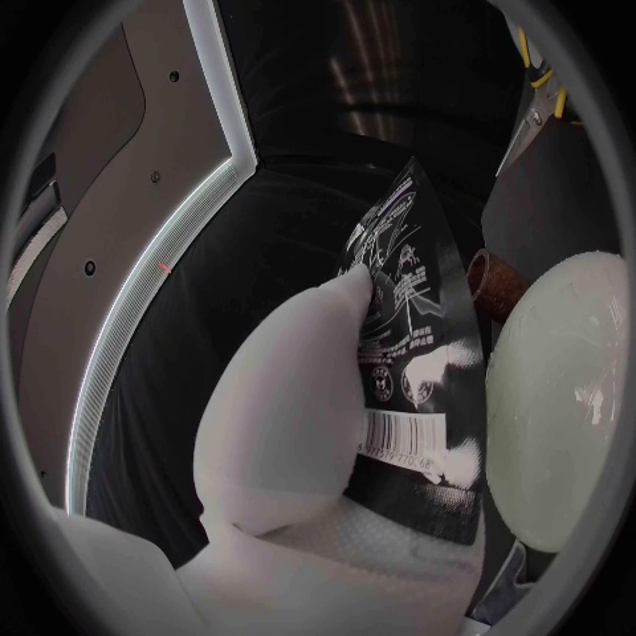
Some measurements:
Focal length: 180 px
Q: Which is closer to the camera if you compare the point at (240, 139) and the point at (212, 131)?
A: the point at (212, 131)
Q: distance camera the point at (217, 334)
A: 71.3 cm
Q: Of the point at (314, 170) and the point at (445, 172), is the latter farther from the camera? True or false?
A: false
